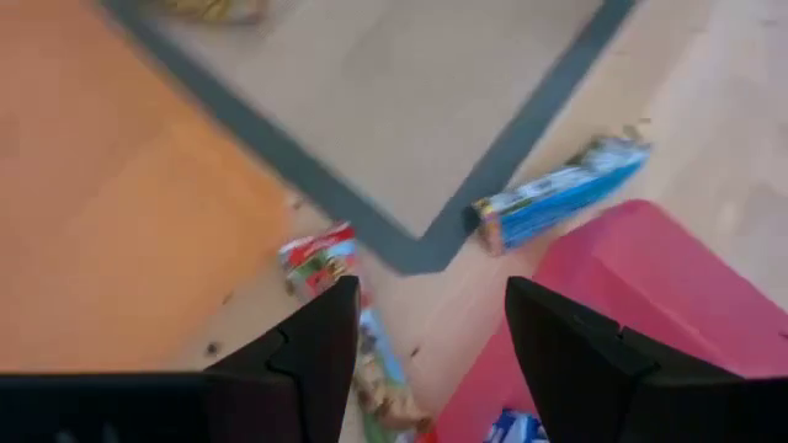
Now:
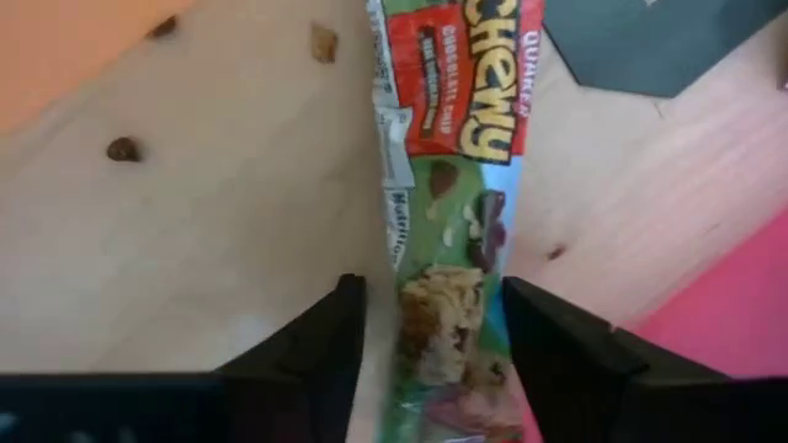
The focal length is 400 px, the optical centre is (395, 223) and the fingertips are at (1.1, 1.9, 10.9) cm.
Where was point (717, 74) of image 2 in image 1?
[460, 256]
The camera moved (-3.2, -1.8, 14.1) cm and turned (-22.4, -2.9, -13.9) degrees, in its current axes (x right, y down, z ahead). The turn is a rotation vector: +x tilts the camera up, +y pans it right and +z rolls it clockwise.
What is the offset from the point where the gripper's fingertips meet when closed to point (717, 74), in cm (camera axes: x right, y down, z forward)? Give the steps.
Match in image 1: (460, 256)
Lens distortion: small
Corrected for the turn = (460, 256) rotated by (22.4, 2.9, 13.9) degrees = (493, 115)
Shift in x = 493 - 717 = -224 px
Pixels from centre = 493 - 395 = 98 px
Depth = (focal length * move right - pixels from centre * move ahead) / shift = (400 * (-3.2) - 98 * 14.1) / (-224) = (-1280 - 1381.8) / (-224) = -2661.8 / (-224) = 11.9 cm
Right of the camera = (x - centre x) * depth / focal length = (717 - 395) * 11.9 / 400 = 9.6 cm
Down from the camera = (y - centre y) * depth / focal length = (74 - 223) * 11.9 / 400 = -4.4 cm
Offset = (right, down, depth) - fingertips = (9.6, -4.4, 11.9) - (1.1, 1.9, 10.9) = (8.5, -6.3, 1.0) cm
Between the fingers? no
